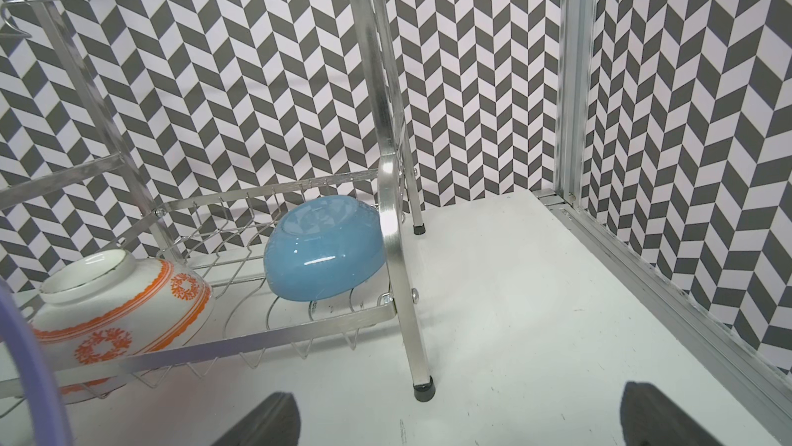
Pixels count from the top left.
Input: Nearer to the end effector: the white orange-patterned bowl at column 122, row 306 or the blue bowl at column 325, row 254? Return JSON.
Output: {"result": "blue bowl"}
